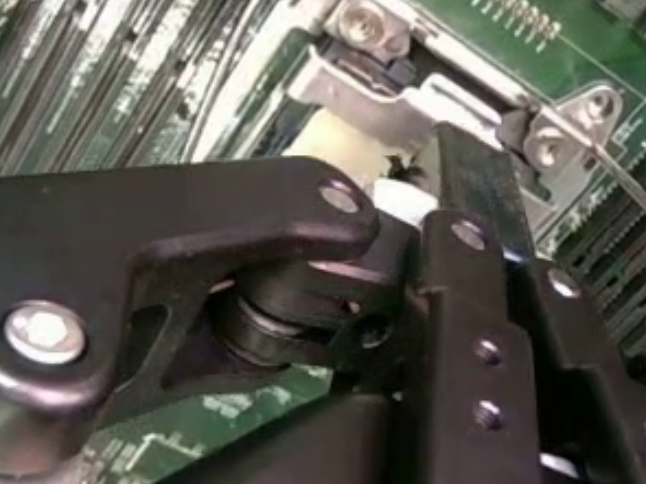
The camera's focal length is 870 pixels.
Input: Let me know the depth of the socket hinge at pixel 362,33. (Unit: mm) Leave out the unit.
Output: 163
Input: How far away from the viewer does point 154,272 sit? (Unit: mm) Leave out the unit.
Output: 88
Input: Looking at this photo, what's the depth of point 607,393? (Unit: mm) Leave out the unit.
Output: 96
Input: farther from camera: point 552,18 than point 110,434?
Output: no
Input: Is point 443,64 less than 400 millimeters away from where the picture was taken?
Output: yes
